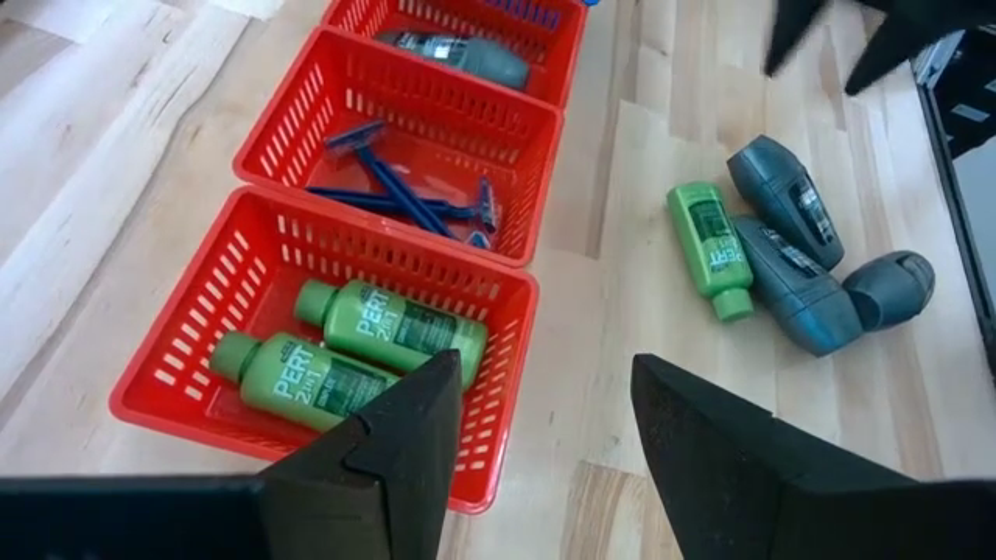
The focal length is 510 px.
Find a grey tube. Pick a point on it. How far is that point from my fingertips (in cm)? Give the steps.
Where the fingertips would meet: pixel (548, 374), depth ≈ 11.0 cm
Grey tube: pixel (469, 58), depth ≈ 31.6 cm
Ahead = object depth − fingertip depth = 31.6 − 11.0 = 20.6 cm
Right of the fingertips ≈ -3.1 cm
Down from the fingertips ≈ -16.2 cm
Total distance = √(ahead² + right² + down²) = √(20.6² + (-3.1)² + (-16.2)²) = 26.4 cm
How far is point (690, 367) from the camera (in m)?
0.323
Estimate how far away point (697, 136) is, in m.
0.397
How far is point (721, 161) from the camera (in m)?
0.393
